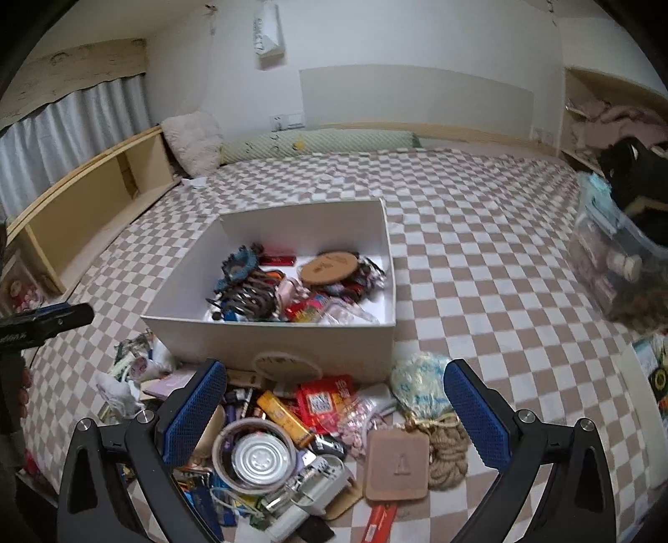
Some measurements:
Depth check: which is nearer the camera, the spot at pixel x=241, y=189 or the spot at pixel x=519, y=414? the spot at pixel x=519, y=414
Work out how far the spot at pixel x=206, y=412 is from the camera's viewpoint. 3.3 inches
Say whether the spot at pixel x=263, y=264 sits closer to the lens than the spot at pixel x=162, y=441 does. no
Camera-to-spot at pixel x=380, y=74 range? 33.3 inches
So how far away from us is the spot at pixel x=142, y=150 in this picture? 30.8 inches
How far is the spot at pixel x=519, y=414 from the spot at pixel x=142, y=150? 52.9 inches
